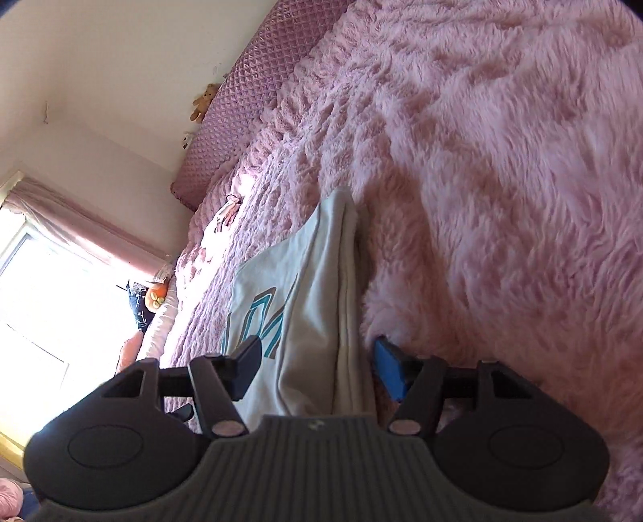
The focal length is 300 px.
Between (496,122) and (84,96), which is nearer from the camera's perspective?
(496,122)

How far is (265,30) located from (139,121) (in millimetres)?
1315

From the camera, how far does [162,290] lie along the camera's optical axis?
1712mm

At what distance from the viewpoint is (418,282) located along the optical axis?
0.149 meters

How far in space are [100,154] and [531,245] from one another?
8.908 ft

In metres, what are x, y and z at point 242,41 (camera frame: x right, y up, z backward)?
(-0.486, 1.486, -1.507)

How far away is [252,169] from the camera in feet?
4.674

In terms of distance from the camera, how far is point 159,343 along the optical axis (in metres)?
1.450

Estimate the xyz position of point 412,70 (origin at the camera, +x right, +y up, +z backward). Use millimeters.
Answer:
(117, 245, -297)

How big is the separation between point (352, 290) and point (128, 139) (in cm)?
269.0

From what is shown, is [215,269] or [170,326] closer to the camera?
[215,269]

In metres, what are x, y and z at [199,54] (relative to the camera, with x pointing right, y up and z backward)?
(-0.805, 1.479, -1.557)

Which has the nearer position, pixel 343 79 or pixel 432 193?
pixel 432 193

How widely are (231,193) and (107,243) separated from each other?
2.854ft

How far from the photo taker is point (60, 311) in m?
1.749

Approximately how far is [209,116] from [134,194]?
0.820 metres

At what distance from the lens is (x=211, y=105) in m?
1.666

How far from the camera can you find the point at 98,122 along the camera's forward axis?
1866 mm

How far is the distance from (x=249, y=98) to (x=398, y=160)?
1.708 metres

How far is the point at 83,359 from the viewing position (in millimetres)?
1690

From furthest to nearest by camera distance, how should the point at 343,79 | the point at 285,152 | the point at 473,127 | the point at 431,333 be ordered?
the point at 285,152
the point at 343,79
the point at 473,127
the point at 431,333

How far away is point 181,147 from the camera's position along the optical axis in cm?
207.9

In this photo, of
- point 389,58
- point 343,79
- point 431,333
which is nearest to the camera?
point 431,333
